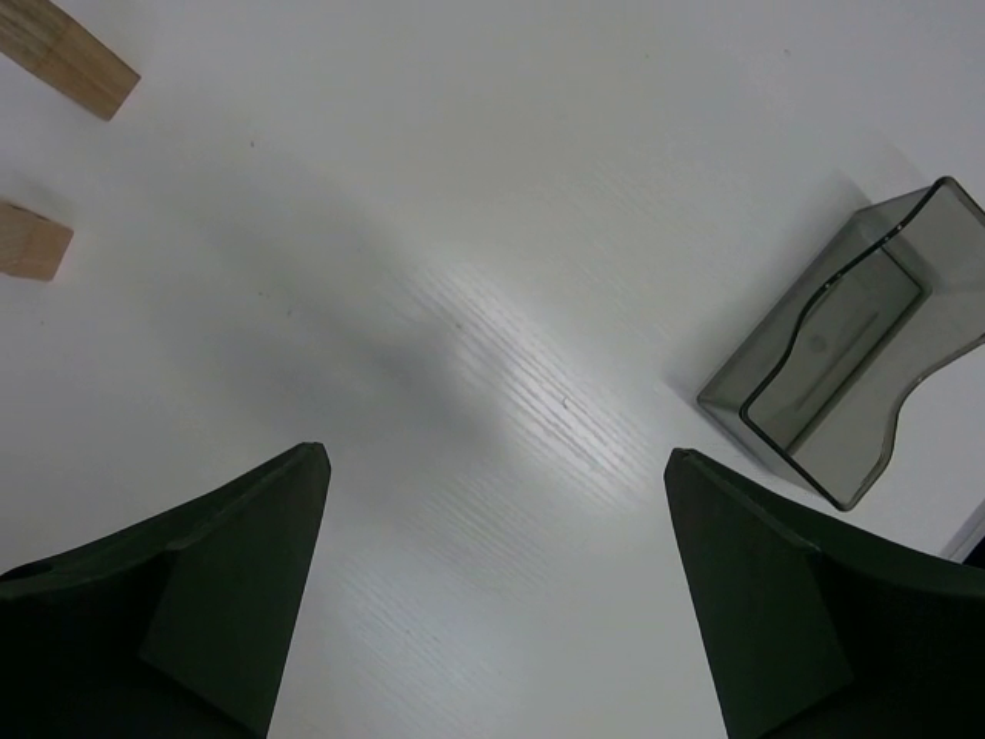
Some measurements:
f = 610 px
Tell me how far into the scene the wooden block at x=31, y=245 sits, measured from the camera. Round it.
11 inches
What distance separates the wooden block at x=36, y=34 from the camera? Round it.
10 inches
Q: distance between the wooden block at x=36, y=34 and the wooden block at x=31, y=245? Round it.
4 inches
